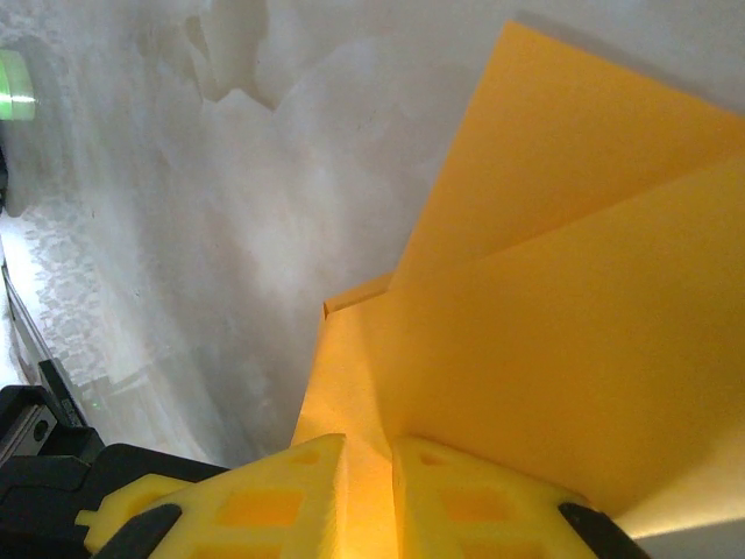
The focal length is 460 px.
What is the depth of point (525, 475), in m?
0.072
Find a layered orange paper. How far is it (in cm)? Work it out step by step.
Position in the image: (552, 334)
Endpoints: (519, 26), (519, 471)
Apparent size = 471 - 26 = 445 px
True size: about 6.5 cm
Depth = focal length * true size / apparent size = 460 * 6.5 / 445 = 6.7 cm
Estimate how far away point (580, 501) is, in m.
0.065
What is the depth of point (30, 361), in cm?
52.9
